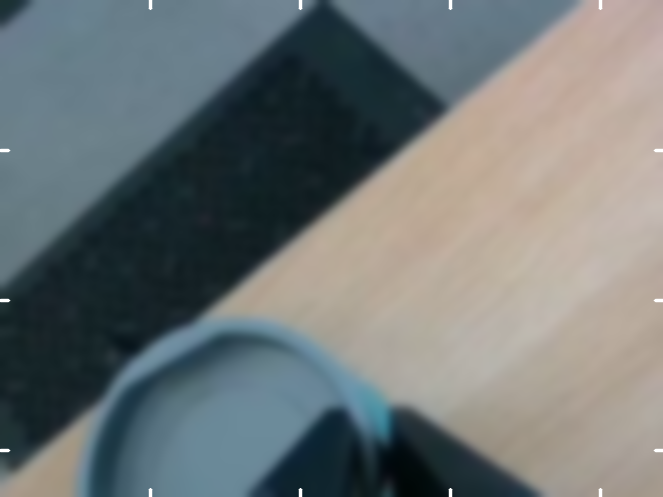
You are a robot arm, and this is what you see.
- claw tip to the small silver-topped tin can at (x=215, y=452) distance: 31 millimeters
